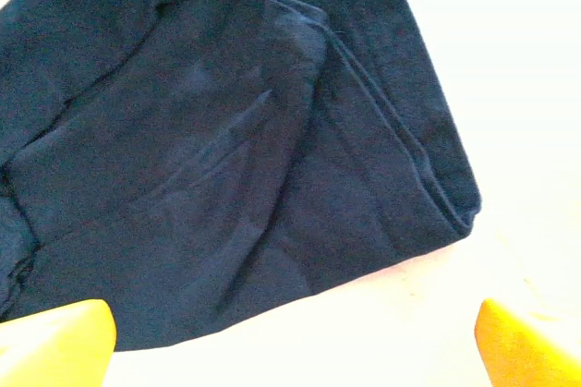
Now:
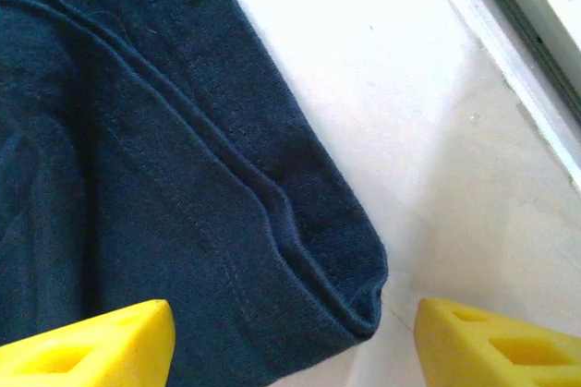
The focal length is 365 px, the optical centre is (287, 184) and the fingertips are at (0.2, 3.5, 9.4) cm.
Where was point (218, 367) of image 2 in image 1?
[360, 248]
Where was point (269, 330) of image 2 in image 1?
[401, 225]
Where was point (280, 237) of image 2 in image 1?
[421, 172]
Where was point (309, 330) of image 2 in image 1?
[430, 224]
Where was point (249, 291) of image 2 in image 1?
[393, 202]
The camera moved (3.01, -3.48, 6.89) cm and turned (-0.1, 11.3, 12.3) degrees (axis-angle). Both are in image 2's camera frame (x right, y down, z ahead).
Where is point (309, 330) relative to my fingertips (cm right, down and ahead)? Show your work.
In image 1: (430, 224)
Lens distortion: small
Without the rotation = (430, 224) rotated by (0.1, -11.3, -12.3) degrees = (357, 199)
Parallax in y = 199 − 330 = -131 px
Pixels from centre = 199 − 184 = 15 px
Depth = (focal length × move down − pixels from centre × move ahead) ÷ parallax = (365 × (-3.48) − 15 × 6.89) ÷ (-131) = (-1270.2 − 103.35) ÷ (-131) = -1373.55 ÷ (-131) = 10.5 cm
Right of the camera = (x − centre x) × depth ÷ focal length = (309 − 287) × 10.5 ÷ 365 = 0.6 cm
Down from the camera = (y − centre y) × depth ÷ focal length = (330 − 184) × 10.5 ÷ 365 = 4.2 cm
Offset = (right, down, depth) − fingertips = (0.6, 4.2, 10.5) − (0.2, 3.5, 9.4) = (0.4, 0.7, 1.1) cm
Between the fingers? maybe
